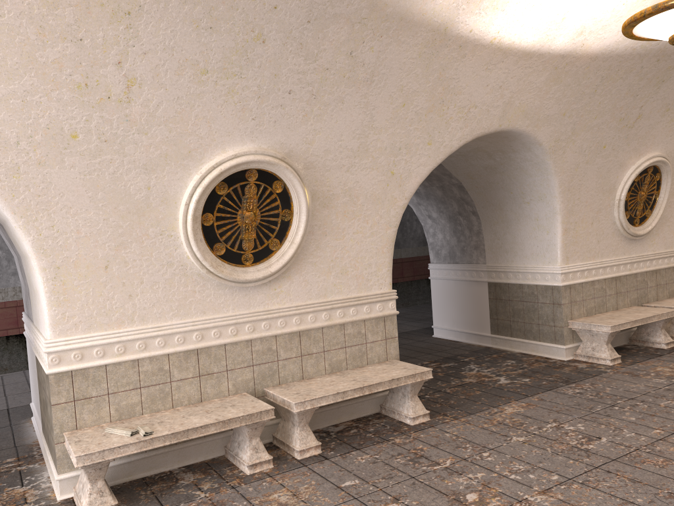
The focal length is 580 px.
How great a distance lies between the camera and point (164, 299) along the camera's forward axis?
16.0 ft

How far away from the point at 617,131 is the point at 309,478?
18.6ft

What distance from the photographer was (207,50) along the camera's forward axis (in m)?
4.19

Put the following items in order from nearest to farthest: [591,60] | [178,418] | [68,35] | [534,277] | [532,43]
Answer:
1. [68,35]
2. [178,418]
3. [532,43]
4. [591,60]
5. [534,277]

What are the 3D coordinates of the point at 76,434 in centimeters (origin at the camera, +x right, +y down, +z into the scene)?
(-197, 137, 442)

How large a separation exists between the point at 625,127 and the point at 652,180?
4.55 feet

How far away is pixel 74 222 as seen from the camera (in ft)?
14.4

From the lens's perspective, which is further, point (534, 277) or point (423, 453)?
point (534, 277)

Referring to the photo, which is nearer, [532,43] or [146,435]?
[146,435]

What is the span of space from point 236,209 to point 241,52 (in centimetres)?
168

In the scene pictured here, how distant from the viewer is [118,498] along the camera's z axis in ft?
14.5

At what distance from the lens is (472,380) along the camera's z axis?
6959 mm

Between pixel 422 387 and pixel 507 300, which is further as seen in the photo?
pixel 507 300

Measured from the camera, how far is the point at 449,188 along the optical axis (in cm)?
870

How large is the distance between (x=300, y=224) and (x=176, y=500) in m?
2.48

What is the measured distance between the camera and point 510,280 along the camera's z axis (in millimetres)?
8289

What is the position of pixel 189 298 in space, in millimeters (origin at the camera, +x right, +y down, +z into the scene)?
(-1265, 392, 4996)

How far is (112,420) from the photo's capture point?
467 centimetres

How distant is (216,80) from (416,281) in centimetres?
1310

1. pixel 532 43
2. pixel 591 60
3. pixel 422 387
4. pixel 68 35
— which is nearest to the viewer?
pixel 68 35

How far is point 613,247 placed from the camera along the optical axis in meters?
8.14

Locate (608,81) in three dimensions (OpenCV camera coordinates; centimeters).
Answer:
(302, -191, 650)

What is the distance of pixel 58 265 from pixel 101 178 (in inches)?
29.2
